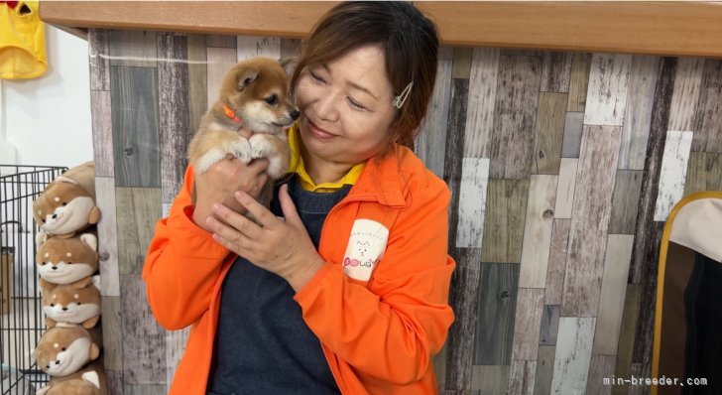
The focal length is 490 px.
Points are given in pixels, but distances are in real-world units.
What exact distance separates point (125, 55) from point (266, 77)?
0.68 m

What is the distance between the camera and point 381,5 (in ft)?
3.09

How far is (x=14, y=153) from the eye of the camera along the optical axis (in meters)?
2.84

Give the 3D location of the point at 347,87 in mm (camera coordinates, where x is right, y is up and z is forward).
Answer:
(-26, 210, 934)

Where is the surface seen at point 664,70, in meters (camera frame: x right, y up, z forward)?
(0.91, 0.38, 1.46)

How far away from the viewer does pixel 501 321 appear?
1587mm

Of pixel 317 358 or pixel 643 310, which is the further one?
pixel 643 310

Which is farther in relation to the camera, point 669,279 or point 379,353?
point 669,279

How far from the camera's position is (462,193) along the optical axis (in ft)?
4.87

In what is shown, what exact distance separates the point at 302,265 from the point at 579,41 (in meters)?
0.95

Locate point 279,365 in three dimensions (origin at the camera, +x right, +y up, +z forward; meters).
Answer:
(-0.17, -0.35, 1.00)

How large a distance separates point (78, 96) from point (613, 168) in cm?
282

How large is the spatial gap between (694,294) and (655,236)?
1.14ft

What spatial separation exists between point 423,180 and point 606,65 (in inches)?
31.0

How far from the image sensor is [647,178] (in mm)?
1520

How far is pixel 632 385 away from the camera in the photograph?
1.67m

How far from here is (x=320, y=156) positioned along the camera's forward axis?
104 centimetres

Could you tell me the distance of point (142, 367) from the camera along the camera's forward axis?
1518 millimetres

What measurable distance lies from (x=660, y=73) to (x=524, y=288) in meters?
0.77

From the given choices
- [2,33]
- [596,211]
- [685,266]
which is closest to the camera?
[685,266]

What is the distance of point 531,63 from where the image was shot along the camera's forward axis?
142 cm

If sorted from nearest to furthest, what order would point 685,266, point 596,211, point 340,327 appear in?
1. point 340,327
2. point 685,266
3. point 596,211
